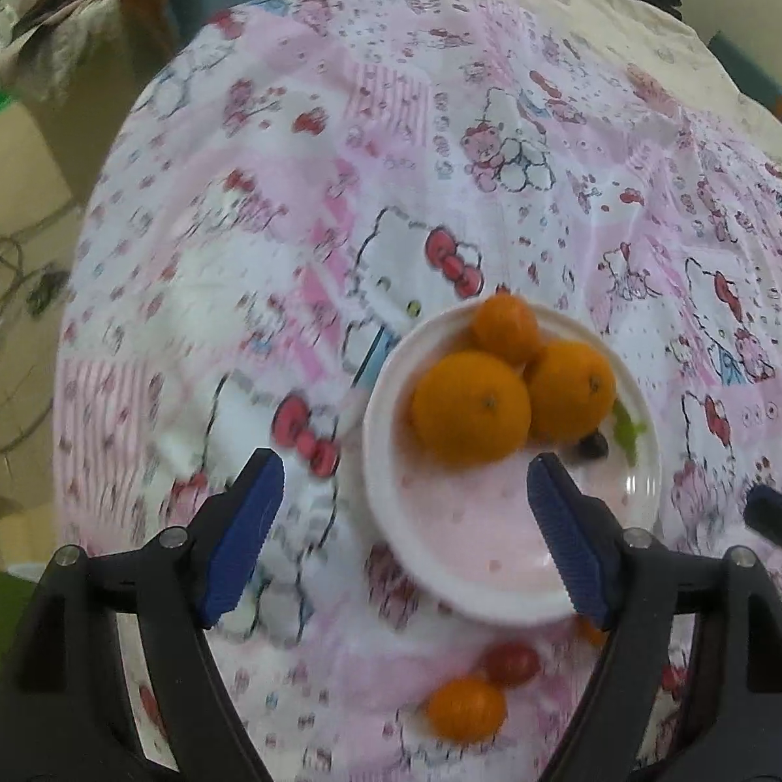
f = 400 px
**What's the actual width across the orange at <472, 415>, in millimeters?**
It measures about 63 mm.

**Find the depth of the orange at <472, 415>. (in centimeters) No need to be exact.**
The orange at <472, 415> sits about 19 cm away.

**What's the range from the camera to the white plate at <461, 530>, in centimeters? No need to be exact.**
21 cm.

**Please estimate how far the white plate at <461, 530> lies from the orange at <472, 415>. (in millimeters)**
Roughly 73 mm in a straight line.

